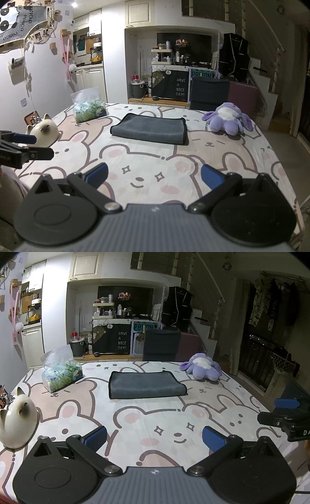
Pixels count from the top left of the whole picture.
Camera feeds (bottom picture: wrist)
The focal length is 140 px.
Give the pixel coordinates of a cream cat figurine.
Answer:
(18, 416)

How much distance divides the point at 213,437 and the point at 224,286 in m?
3.35

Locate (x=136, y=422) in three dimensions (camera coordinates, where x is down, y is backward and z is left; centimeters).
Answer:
(8.3, -41.7, 5.3)

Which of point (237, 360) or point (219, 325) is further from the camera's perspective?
point (237, 360)

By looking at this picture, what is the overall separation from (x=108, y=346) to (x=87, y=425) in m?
2.01

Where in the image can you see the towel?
(144, 384)

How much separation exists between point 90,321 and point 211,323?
84.19 inches

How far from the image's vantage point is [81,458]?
0.230 ft

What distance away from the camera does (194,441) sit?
37.6 cm

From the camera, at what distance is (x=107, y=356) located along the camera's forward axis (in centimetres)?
216.5

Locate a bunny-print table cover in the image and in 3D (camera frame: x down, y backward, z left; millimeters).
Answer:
(155, 418), at (75, -439, -2)

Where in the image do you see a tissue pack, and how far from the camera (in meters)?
(61, 373), 0.476 meters

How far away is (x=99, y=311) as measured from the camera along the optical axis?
5.944 ft

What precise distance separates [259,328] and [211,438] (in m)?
3.03

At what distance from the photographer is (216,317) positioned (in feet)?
7.11

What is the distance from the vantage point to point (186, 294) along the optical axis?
1782mm

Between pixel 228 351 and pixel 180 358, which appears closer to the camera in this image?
pixel 180 358

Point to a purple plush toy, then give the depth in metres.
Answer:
(203, 369), 0.676 metres

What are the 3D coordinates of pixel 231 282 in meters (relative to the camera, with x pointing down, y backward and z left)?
(-2.412, -2.093, -1.674)

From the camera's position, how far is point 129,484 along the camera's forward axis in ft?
0.17

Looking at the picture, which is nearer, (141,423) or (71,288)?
(141,423)

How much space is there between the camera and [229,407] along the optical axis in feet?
1.75
